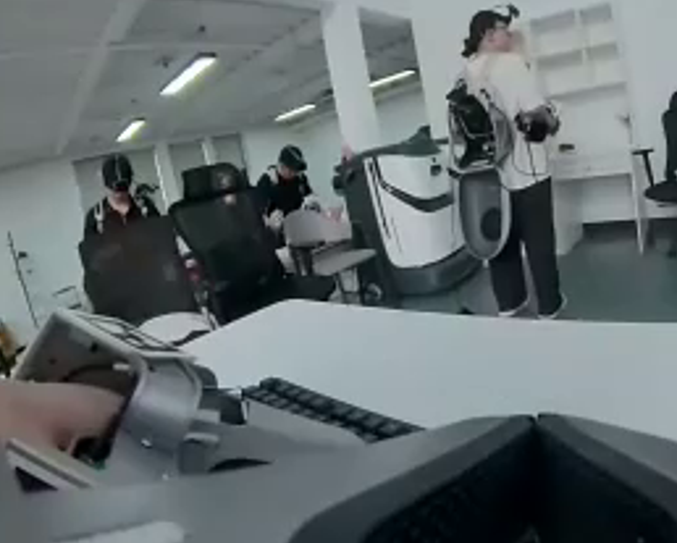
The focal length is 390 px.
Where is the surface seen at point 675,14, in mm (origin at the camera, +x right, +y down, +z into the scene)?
(2148, -1849, 1697)

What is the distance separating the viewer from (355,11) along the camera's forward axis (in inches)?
120.70

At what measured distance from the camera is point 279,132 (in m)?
7.586

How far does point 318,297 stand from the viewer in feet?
6.658

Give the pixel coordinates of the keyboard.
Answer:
(321,410)

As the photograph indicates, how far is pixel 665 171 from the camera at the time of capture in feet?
6.873

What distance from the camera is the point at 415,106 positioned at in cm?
595.0

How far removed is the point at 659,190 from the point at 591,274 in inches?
30.94

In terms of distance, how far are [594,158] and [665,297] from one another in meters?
1.219

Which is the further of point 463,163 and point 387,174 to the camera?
point 387,174

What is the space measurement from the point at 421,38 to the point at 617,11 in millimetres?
1889

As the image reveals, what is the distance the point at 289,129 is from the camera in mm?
7688

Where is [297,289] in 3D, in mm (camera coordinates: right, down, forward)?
(-208, 94, 2189)

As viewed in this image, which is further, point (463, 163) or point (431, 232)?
point (431, 232)

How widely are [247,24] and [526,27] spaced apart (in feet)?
8.736

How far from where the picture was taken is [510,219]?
183.7 cm

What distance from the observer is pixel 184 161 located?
6.984m

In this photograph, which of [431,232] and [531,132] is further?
[431,232]
